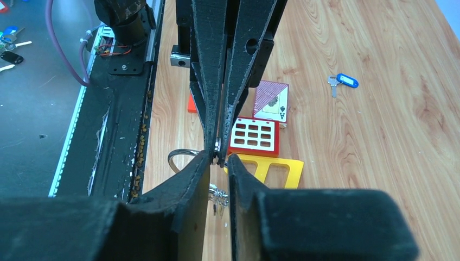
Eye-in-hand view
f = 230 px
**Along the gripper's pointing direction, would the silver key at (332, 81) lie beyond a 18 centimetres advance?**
Yes

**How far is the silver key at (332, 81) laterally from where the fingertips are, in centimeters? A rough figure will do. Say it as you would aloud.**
Twenty-three centimetres right

